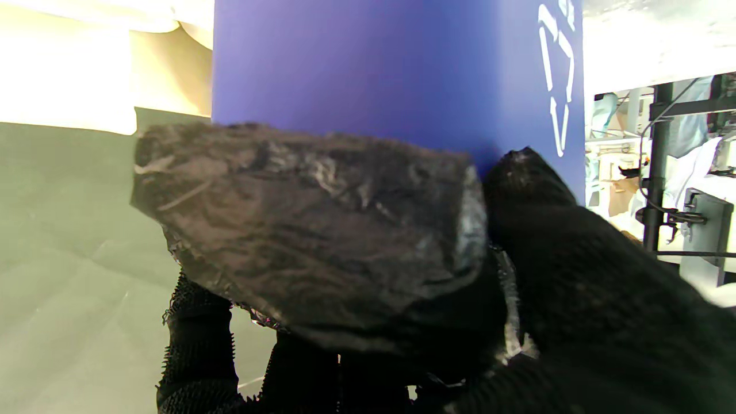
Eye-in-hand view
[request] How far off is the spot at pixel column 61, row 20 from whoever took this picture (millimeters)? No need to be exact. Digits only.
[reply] 399
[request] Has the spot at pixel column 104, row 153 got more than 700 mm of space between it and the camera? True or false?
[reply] false
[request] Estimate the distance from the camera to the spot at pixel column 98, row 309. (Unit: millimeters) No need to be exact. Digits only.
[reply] 432
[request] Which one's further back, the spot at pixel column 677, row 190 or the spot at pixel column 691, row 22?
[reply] spot at pixel column 677, row 190
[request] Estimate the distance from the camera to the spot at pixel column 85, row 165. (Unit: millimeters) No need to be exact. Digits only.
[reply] 418
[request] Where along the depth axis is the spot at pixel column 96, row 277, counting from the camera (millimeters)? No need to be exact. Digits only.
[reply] 429
